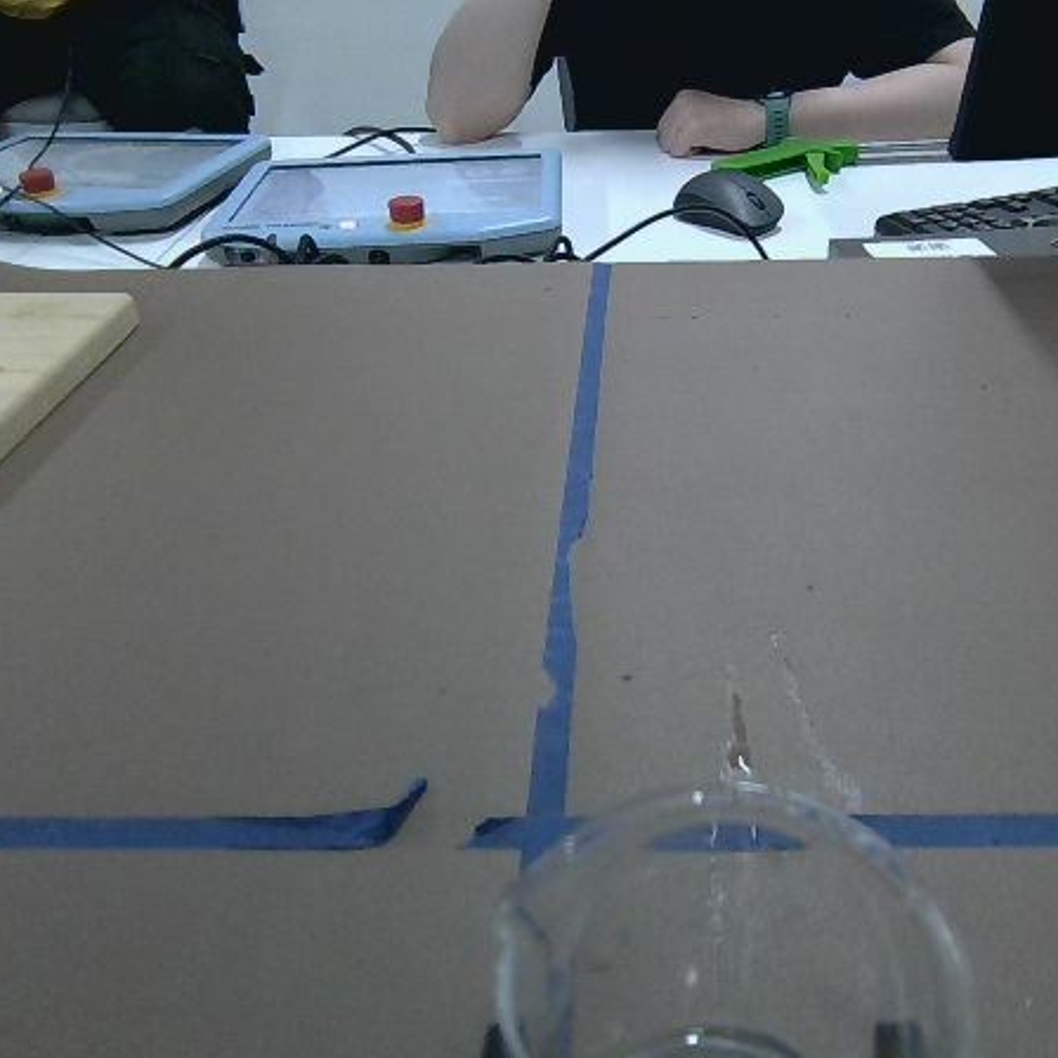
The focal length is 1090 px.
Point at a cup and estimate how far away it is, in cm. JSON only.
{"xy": [723, 917], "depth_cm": 24.5}
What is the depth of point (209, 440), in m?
0.453
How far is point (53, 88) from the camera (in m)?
1.517
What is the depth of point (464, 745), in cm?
30.5
